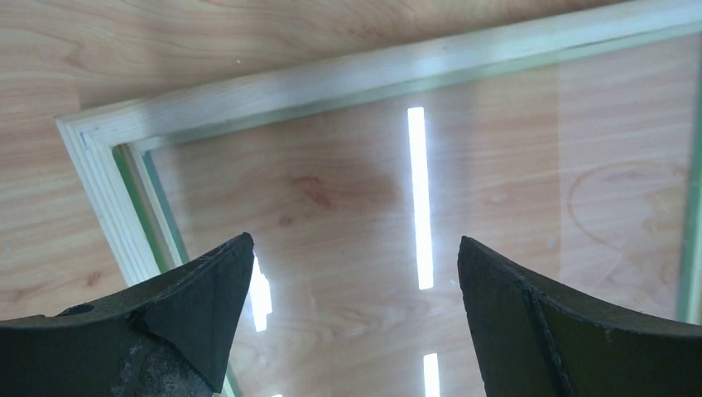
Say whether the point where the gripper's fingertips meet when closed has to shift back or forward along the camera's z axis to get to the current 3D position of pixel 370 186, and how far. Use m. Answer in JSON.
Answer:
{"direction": "forward", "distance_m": 0.033}

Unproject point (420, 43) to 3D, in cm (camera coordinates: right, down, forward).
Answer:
(2.7, -6.8, 15.3)

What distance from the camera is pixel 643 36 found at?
0.605 ft

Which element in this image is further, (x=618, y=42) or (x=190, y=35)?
(x=618, y=42)

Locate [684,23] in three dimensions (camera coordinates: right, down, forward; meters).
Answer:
(0.161, -0.088, 0.175)

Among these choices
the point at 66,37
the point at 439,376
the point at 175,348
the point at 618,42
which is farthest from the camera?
the point at 439,376

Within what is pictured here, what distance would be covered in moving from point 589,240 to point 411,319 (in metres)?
0.12

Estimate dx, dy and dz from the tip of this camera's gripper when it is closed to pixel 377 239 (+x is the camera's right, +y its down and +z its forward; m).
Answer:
(0.012, 0.002, 0.042)

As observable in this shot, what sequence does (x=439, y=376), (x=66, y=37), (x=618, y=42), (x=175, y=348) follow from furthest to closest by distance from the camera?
(x=439, y=376) > (x=618, y=42) > (x=66, y=37) > (x=175, y=348)

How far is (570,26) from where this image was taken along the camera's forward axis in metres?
0.16

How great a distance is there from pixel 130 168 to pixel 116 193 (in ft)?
0.05

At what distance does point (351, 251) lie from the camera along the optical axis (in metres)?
0.19

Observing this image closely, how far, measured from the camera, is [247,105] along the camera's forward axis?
6.22 inches

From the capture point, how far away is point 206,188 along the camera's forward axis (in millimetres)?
168

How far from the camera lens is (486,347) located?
117mm

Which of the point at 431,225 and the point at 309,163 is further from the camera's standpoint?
the point at 431,225

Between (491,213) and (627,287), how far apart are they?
0.391ft

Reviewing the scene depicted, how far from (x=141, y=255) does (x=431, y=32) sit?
6.59 inches

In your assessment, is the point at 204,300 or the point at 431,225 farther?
the point at 431,225

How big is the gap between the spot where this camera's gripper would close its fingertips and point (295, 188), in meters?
0.05

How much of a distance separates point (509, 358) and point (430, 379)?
0.464 ft

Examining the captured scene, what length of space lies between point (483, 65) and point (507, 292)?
108mm

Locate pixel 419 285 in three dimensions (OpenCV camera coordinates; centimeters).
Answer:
(3.5, 4.8, 20.4)

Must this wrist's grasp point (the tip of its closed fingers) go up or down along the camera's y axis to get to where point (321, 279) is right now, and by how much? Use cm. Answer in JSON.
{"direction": "down", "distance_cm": 2.4}

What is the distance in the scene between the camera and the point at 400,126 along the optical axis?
17.6 cm

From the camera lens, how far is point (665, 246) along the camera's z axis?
0.751 ft

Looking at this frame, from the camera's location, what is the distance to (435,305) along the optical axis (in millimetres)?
210
